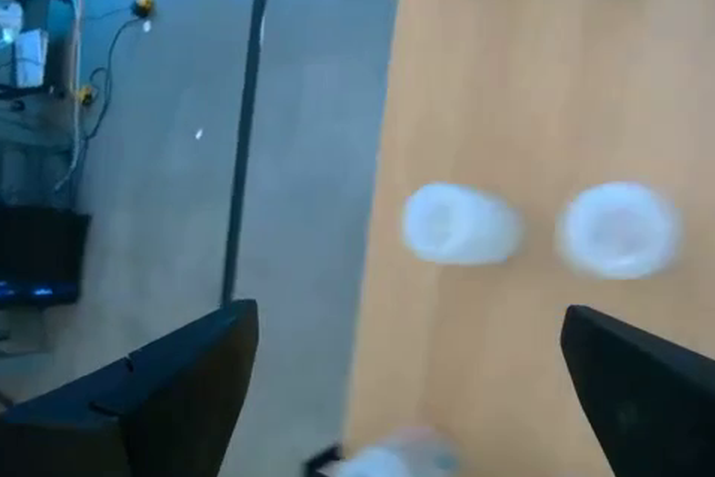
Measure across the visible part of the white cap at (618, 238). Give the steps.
Physical size ≈ 3.2 cm
Edges: (618, 183), (618, 278)
Size in pixels = 278 - 183 = 95 px
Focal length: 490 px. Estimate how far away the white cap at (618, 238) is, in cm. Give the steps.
Depth = focal length * physical size / size in pixels = 490 * 3.2 / 95 = 16.5 cm
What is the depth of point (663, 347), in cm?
8.1
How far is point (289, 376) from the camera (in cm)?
157.6
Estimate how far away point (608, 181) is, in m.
0.212
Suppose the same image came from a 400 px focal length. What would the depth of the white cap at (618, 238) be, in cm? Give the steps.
Depth = focal length * physical size / size in pixels = 400 * 3.2 / 95 = 13.5 cm
